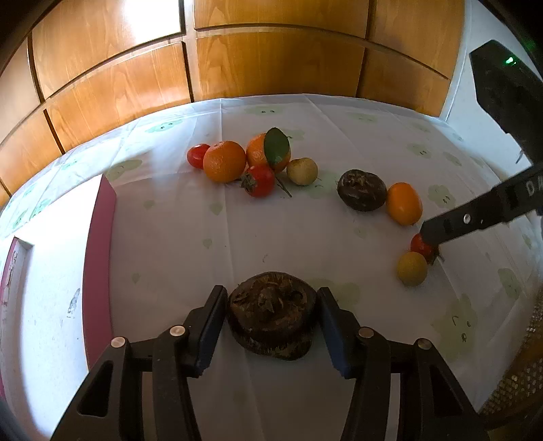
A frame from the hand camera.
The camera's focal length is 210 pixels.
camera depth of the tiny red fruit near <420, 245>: 5.1 inches
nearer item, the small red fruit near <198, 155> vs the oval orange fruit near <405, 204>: The oval orange fruit
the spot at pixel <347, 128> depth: 10.7 inches
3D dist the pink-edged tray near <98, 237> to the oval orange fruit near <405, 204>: 9.6 inches
